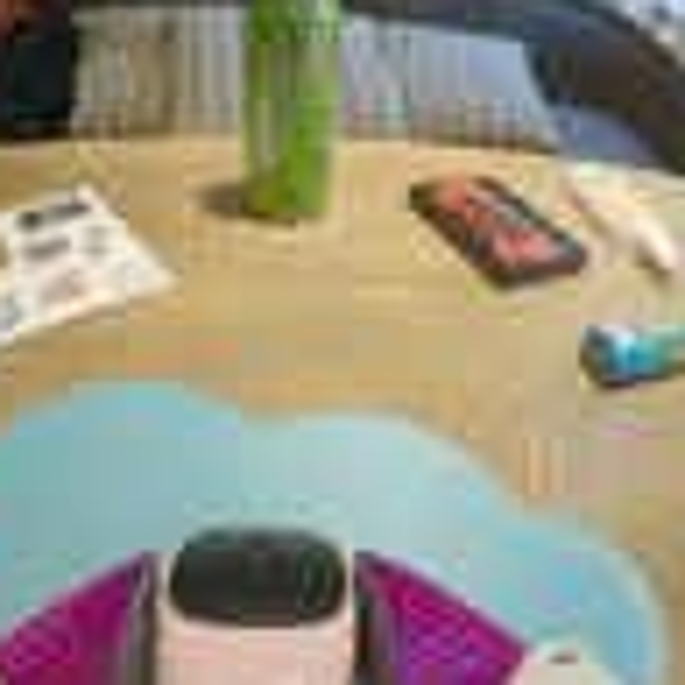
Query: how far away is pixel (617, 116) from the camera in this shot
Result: 51.8 inches
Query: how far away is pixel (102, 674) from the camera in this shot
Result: 3.6 inches
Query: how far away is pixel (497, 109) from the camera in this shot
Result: 43.2 inches
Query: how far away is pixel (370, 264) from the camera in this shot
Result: 14.7 inches
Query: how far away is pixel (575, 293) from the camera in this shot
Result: 14.7 inches
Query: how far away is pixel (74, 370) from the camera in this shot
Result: 10.9 inches
